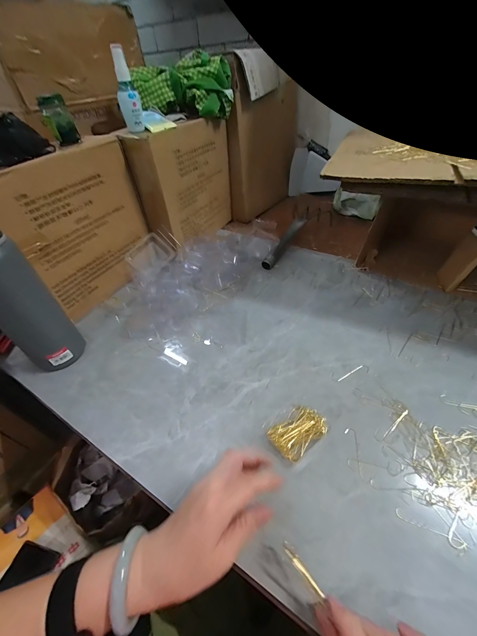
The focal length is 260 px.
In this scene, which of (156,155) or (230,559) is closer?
(230,559)

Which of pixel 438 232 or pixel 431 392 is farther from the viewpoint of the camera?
pixel 438 232

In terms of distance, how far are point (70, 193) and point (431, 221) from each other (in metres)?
0.900

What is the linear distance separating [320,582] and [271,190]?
0.937m

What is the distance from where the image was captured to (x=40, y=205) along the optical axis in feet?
1.402

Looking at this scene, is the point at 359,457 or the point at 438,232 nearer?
the point at 359,457

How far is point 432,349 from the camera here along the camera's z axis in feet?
1.433

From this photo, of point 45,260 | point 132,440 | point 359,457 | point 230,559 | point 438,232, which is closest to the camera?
point 230,559

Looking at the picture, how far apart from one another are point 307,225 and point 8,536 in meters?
0.980

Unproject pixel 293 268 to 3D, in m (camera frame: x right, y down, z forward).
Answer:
(0.130, -0.118, 0.625)

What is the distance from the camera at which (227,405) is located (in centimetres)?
38.7

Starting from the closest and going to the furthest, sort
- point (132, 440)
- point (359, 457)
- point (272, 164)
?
point (359, 457), point (132, 440), point (272, 164)

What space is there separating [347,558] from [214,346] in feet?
1.052

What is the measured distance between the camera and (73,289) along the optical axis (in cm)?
51.9

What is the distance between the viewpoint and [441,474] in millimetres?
307

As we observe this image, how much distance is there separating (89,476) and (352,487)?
58.6 cm

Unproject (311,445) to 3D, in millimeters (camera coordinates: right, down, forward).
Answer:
(92, 161, 333)

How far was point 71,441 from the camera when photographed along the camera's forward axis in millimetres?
630

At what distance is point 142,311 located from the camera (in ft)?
1.754

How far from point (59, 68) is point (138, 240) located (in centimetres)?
39.6

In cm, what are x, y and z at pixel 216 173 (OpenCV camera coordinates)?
(-5.8, -37.9, 69.2)

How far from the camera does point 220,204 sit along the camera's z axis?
2.490 ft

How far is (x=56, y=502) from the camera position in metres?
0.554
